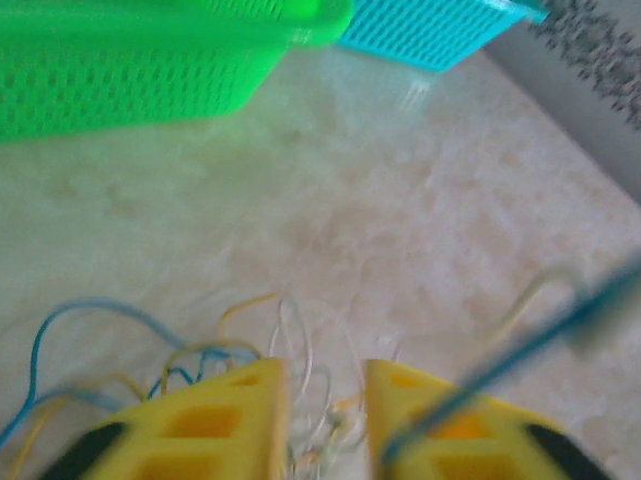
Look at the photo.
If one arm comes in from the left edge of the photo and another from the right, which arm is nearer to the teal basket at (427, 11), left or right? Right.
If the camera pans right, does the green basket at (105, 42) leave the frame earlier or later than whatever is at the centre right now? Earlier.
